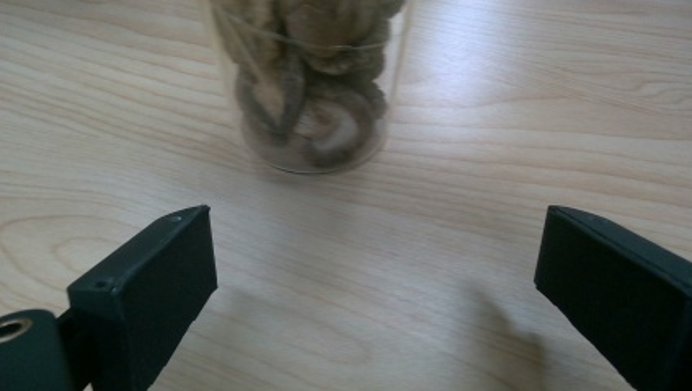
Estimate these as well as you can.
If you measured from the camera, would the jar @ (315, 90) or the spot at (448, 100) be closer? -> The jar @ (315, 90)
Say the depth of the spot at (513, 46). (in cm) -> Roughly 18.5 centimetres
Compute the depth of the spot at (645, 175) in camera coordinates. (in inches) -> Roughly 5.5 inches
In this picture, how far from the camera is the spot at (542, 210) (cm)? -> Roughly 12.8 centimetres
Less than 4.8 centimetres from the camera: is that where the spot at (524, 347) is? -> Nope
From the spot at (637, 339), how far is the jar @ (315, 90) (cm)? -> Roughly 9.4 centimetres
